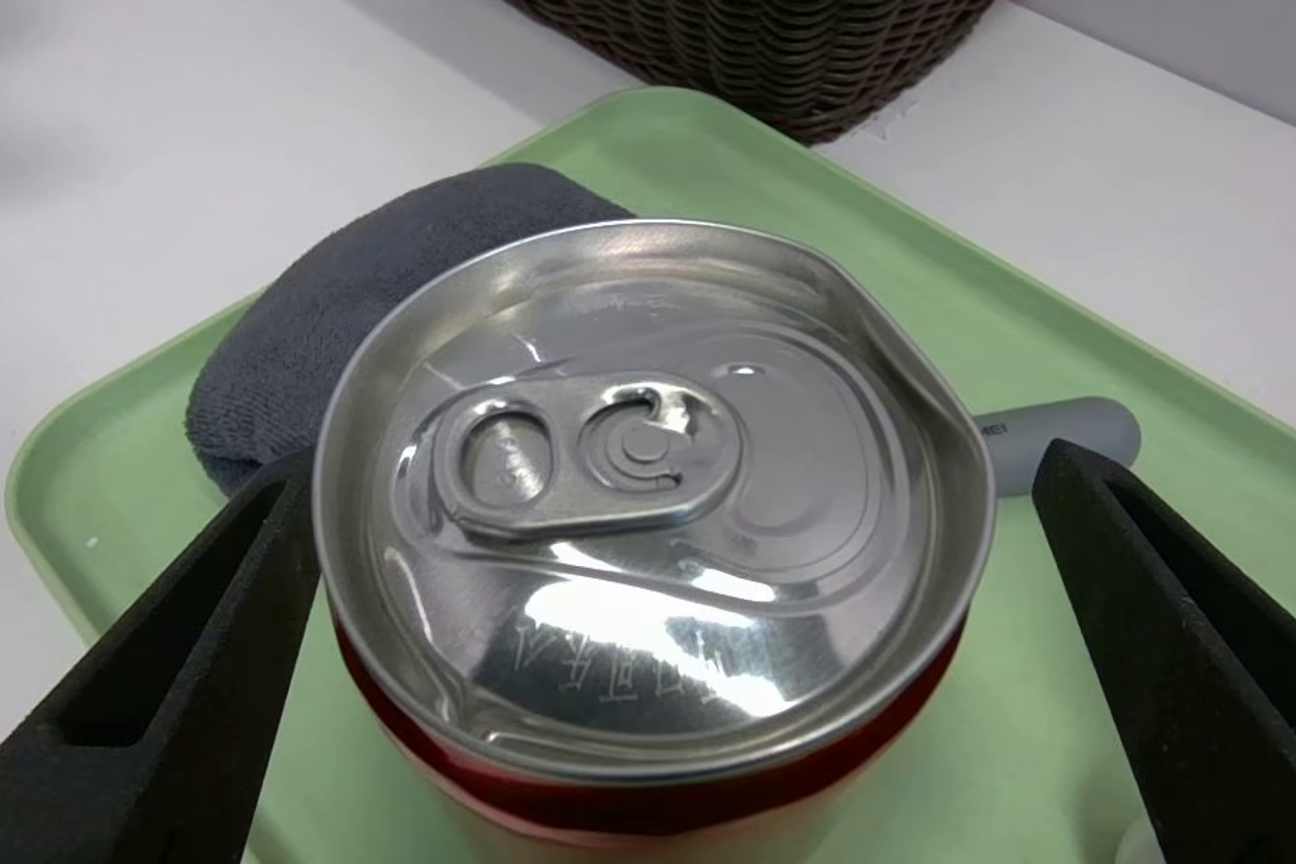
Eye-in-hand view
Does the silver lid @ (x=657, y=501) measure wider than 9.1cm across? Yes or no? -> no
